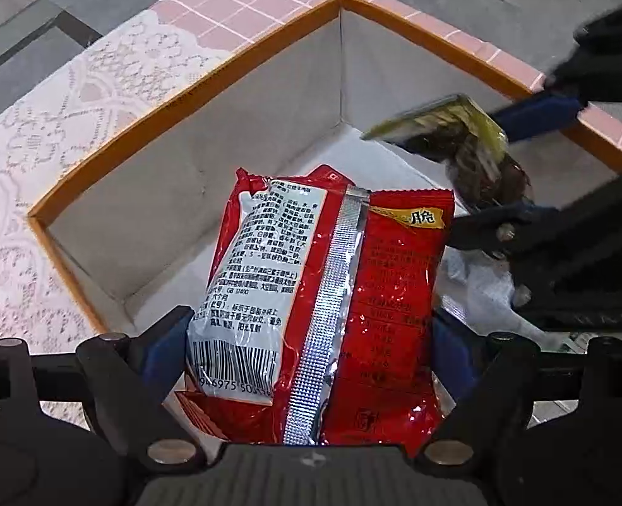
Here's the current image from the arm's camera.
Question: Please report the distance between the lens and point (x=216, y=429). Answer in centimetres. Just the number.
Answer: 13.1

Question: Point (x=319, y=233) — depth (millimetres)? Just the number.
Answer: 146

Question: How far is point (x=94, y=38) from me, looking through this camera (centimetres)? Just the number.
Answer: 107.6

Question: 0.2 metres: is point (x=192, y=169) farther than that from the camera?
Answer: yes

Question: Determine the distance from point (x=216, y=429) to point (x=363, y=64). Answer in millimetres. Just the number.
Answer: 238

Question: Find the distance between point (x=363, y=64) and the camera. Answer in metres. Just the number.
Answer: 0.283

